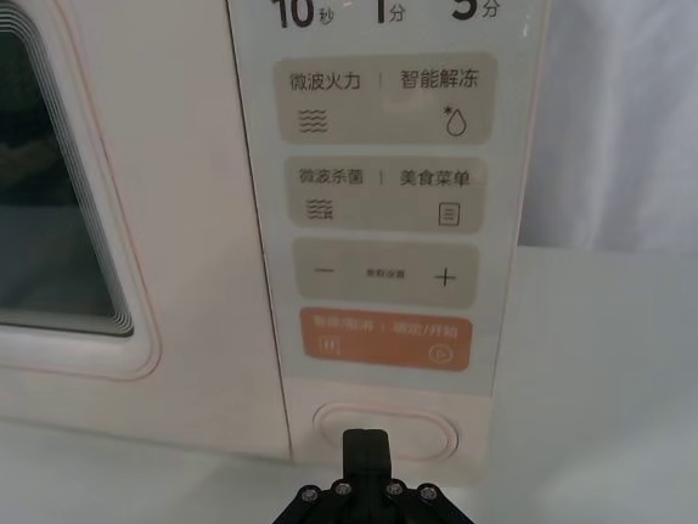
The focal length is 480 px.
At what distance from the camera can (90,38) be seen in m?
0.136

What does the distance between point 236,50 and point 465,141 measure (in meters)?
0.066

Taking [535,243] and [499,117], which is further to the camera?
[535,243]

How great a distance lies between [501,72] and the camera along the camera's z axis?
4.72 inches

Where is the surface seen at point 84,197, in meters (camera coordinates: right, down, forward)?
(-0.094, -0.023, 0.168)

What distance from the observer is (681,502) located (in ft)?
0.665

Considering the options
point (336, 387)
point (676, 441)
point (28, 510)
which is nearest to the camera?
point (336, 387)

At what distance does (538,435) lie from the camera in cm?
23.5

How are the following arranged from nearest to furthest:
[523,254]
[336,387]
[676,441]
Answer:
[336,387]
[676,441]
[523,254]

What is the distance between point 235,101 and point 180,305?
0.081m

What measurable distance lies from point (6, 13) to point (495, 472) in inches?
9.88

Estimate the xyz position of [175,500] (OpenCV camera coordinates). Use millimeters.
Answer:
(-78, 107, 210)

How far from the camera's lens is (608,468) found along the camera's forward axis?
218 mm

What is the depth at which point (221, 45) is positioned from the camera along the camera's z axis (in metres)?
0.130

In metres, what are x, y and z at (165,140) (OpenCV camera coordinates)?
(-0.056, -0.037, 0.147)

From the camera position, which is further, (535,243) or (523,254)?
(535,243)

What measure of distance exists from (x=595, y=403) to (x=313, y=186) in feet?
0.668

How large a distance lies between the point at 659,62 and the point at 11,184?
45.7cm

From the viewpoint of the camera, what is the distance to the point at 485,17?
115 millimetres

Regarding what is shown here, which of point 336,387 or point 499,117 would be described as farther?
point 336,387

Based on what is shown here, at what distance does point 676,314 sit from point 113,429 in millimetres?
346

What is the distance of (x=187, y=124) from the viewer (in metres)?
0.143

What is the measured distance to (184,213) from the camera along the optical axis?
6.24 inches
